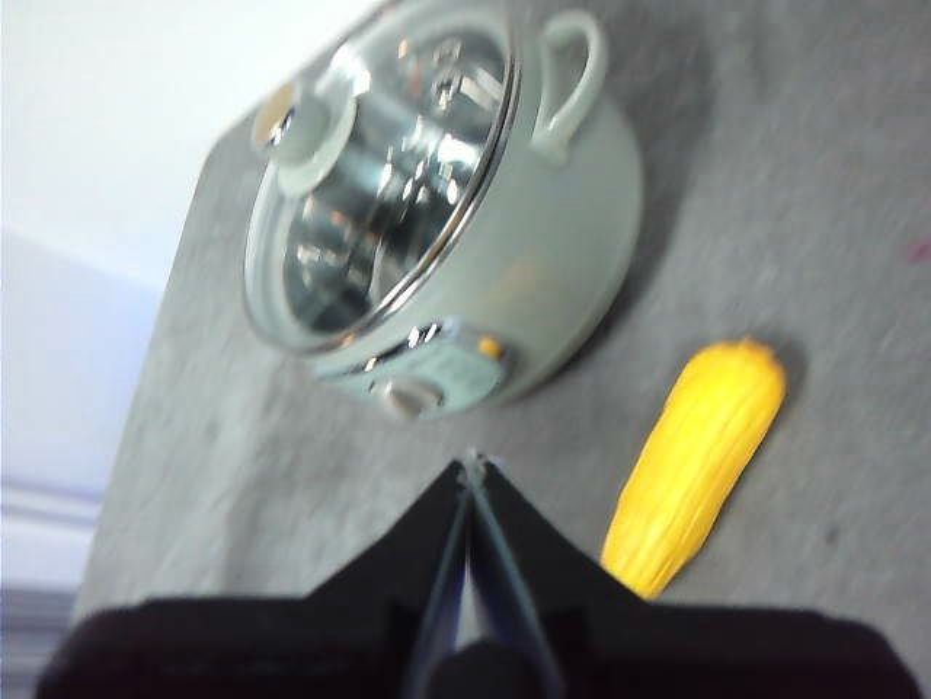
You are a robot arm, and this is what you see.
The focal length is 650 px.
Q: What's the straight-line gap from fingertip to the lid at pixel [386, 163], in cm? Leave out the unit.
A: 36.4
Q: how much sideways and how much vertical for the gripper to target the pot at pixel [489, 144]
[cm] Leave out the unit. Use signs: + is right and up.
A: +0.6, +5.0
Q: The pot at pixel [489, 144]: how far in front of the fingers, along the direction the hand points, in cm? Leave out the unit.
A: 20.1
